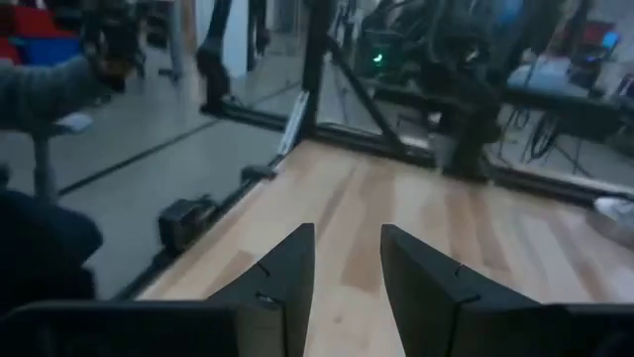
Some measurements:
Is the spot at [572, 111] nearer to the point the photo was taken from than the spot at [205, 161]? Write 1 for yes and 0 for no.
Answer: 1
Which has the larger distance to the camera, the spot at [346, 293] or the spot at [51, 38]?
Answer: The spot at [51, 38].
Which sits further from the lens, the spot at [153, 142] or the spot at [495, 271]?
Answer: The spot at [153, 142].
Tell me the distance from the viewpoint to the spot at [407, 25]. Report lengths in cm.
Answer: Roughly 51.1 cm.
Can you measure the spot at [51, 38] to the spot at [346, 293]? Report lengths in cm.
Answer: Roughly 328.0 cm.
